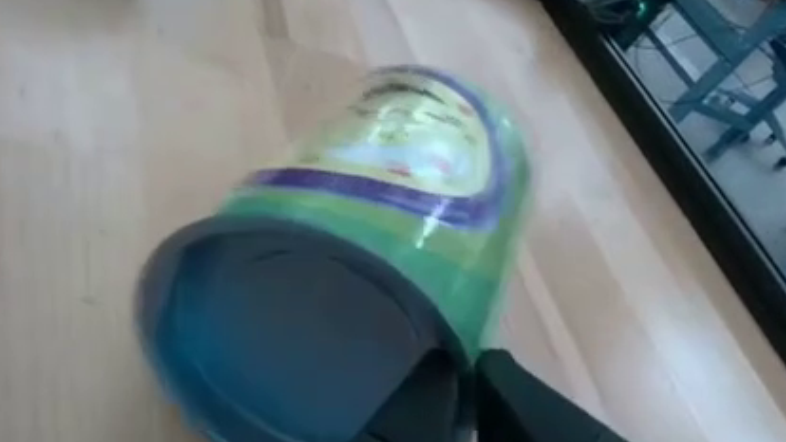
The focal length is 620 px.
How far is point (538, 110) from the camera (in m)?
0.329
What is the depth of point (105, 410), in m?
0.124
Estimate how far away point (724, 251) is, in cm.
32.7
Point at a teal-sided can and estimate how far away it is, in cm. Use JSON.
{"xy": [321, 346], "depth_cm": 11.9}
